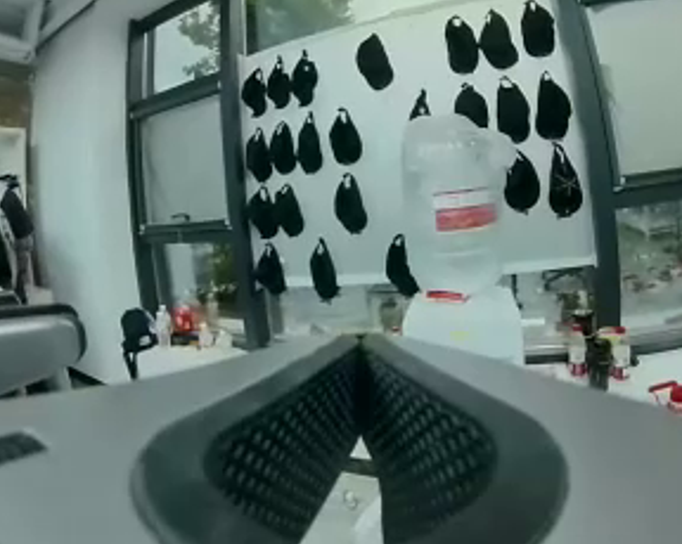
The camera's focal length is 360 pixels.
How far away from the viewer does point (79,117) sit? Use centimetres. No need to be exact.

197

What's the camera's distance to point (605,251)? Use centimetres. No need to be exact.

117

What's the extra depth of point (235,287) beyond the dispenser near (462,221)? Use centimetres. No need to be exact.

120

